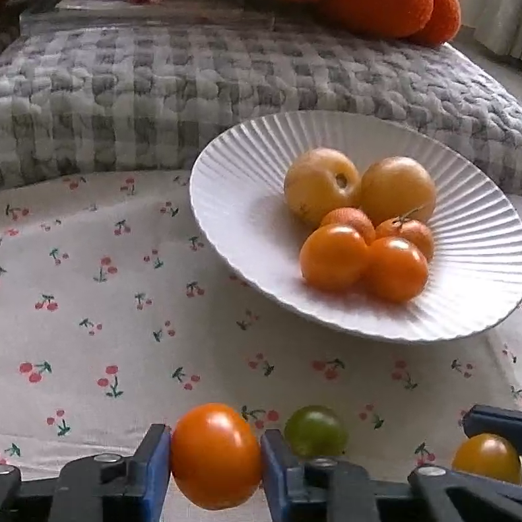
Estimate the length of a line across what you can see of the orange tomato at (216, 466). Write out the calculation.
Actual span ~ 3.2 cm
Endpoints: (216, 404), (216, 509)
Apparent span = 509 - 404 = 105 px
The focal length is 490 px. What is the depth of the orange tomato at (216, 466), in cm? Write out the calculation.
Distance from the camera = focal length * actual span / apparent span = 490 * 3.2 / 105 = 14.9 cm
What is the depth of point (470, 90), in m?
0.362
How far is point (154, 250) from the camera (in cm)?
30.0
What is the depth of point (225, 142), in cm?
30.7
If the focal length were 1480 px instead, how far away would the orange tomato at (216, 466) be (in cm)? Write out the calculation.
Distance from the camera = focal length * actual span / apparent span = 1480 * 3.2 / 105 = 45.1 cm
